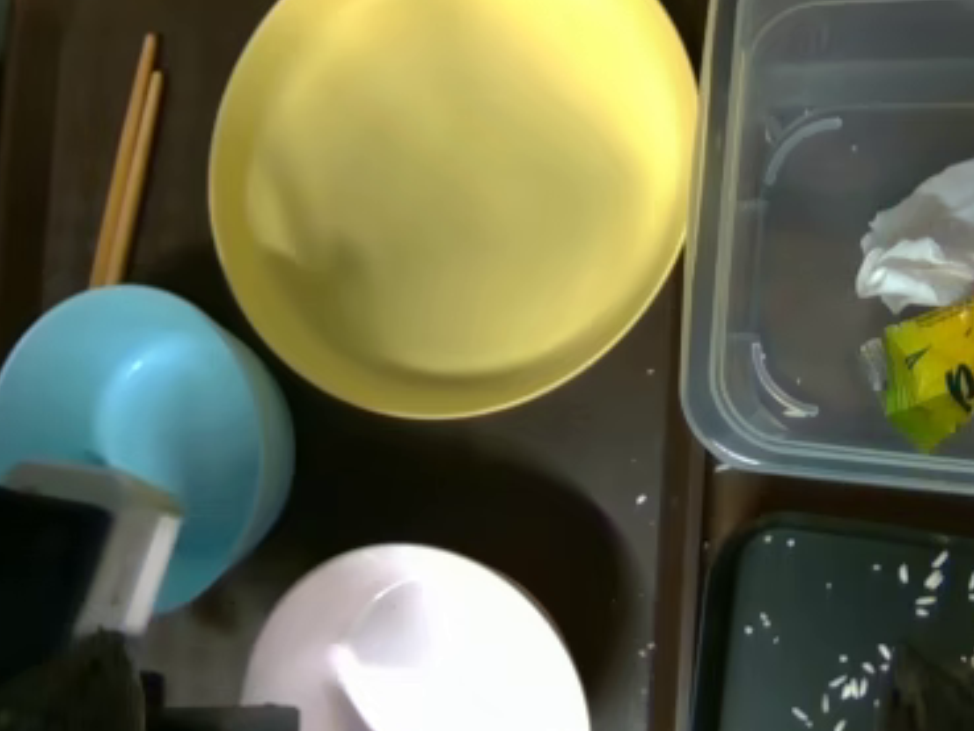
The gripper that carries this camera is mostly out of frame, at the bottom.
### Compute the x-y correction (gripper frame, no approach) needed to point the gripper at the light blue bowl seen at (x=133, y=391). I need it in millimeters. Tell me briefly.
Move 154mm to the left and 74mm down.

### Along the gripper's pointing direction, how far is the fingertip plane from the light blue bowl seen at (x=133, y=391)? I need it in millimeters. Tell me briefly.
Looks like 251mm.

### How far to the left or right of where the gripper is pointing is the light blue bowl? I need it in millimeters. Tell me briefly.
Maybe 154mm to the left.

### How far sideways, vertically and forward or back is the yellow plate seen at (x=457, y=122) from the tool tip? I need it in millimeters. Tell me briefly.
I'd say 17mm to the left, 31mm up and 264mm forward.

